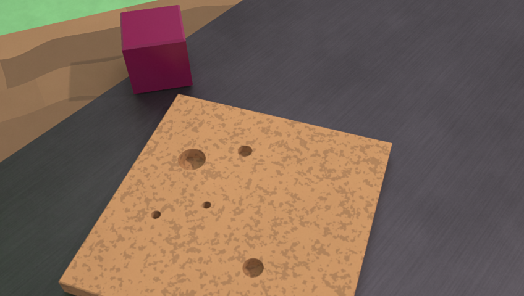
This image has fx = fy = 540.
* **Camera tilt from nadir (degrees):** 41 deg
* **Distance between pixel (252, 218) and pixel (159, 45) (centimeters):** 11 cm
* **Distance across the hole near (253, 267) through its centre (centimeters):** 1 cm
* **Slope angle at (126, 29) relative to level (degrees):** 0 deg
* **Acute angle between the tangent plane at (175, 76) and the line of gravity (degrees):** 0 deg
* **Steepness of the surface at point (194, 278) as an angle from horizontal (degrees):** 0 deg
